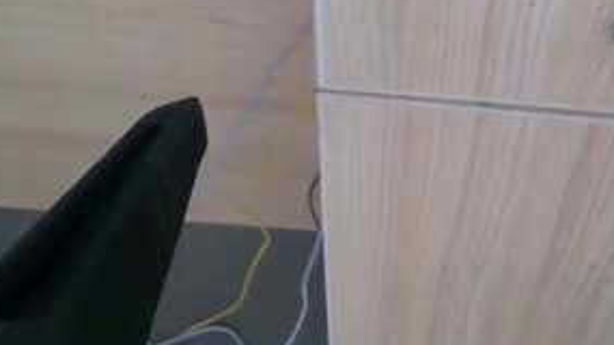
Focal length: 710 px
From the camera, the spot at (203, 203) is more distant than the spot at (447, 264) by 30.9 inches.
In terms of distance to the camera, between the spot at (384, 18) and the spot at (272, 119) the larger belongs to the spot at (272, 119).
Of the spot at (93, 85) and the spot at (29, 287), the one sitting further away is the spot at (93, 85).
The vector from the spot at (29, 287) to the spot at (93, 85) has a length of 44.3 inches.
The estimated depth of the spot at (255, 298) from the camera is 49.6 inches.
